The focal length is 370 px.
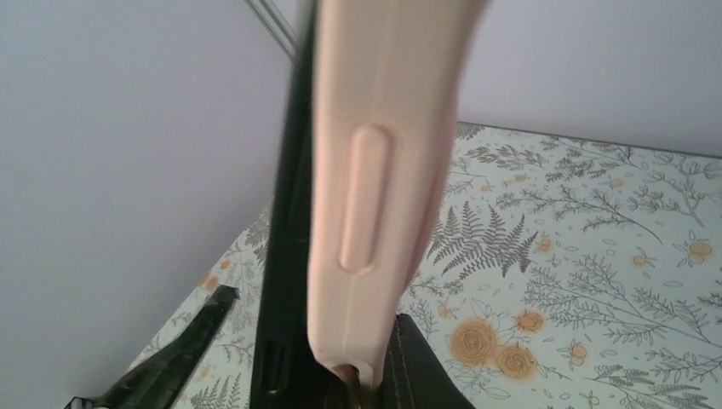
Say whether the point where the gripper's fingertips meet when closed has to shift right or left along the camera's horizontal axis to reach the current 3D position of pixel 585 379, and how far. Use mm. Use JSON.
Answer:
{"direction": "right", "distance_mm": 176}

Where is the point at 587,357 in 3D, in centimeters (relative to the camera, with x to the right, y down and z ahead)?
(18.4, 12.2, 29.6)

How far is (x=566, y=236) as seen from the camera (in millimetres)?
364

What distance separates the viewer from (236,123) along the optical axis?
67.0 centimetres

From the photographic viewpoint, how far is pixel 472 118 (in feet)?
1.75

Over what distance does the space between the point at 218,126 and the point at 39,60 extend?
0.812 feet

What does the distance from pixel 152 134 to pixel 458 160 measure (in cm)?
48.6

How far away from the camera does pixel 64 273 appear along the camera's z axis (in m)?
0.57

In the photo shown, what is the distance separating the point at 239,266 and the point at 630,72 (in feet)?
1.91

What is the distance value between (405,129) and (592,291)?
349 millimetres

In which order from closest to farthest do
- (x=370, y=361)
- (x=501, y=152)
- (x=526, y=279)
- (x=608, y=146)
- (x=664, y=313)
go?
(x=370, y=361)
(x=664, y=313)
(x=526, y=279)
(x=608, y=146)
(x=501, y=152)

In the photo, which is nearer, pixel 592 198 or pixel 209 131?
pixel 592 198

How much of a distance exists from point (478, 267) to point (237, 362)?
0.34 meters

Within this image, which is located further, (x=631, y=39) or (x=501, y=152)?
(x=501, y=152)

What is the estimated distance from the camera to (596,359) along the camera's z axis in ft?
0.96

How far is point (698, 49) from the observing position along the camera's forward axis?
0.28 m

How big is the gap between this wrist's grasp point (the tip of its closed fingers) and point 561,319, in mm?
293

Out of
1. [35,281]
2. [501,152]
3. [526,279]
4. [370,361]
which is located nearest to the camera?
[370,361]

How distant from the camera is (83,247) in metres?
0.58

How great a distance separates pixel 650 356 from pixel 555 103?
0.879 ft

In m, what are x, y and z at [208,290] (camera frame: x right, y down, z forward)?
(-0.265, 0.143, 0.626)

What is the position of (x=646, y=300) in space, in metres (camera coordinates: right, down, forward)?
(0.234, 0.076, 0.298)

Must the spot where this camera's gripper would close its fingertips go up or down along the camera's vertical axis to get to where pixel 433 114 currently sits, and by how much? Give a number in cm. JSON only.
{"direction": "up", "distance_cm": 4.6}

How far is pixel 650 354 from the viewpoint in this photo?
10.89 inches

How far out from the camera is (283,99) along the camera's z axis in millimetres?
715

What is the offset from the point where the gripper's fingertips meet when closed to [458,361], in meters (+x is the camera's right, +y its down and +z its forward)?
(0.089, 0.112, 0.251)

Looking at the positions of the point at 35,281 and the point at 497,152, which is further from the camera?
the point at 35,281
